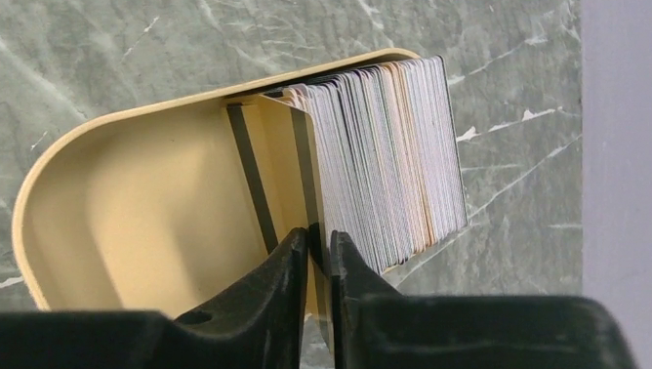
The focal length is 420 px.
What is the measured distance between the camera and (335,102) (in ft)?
0.522

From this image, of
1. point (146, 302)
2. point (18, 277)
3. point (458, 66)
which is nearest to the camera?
point (18, 277)

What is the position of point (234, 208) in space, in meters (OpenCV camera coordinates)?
(-0.043, 0.011, 0.201)

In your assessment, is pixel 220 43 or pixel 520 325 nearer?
pixel 520 325

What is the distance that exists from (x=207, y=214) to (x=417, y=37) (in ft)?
0.540

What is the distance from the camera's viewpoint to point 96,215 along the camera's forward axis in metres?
0.169

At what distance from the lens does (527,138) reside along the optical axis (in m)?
0.340

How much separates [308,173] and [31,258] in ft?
0.339

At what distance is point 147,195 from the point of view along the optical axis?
179 mm

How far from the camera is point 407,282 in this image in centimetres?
27.9

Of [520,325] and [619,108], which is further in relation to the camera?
[619,108]

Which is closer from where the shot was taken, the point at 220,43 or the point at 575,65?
the point at 220,43

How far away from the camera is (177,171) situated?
0.606ft

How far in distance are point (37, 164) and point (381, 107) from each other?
0.424ft

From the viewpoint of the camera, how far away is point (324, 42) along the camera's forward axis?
0.221 m

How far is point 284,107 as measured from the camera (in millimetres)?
160

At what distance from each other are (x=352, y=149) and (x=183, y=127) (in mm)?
75

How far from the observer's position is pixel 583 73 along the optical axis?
38.0 centimetres

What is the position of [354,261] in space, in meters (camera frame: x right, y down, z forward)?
(0.008, 0.020, 0.110)

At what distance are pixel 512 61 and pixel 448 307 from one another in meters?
0.329

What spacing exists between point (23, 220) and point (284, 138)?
97 mm

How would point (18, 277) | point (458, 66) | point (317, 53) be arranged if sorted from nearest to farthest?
1. point (18, 277)
2. point (317, 53)
3. point (458, 66)

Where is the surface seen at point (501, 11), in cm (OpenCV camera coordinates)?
(12.7, -12.5, 30.2)
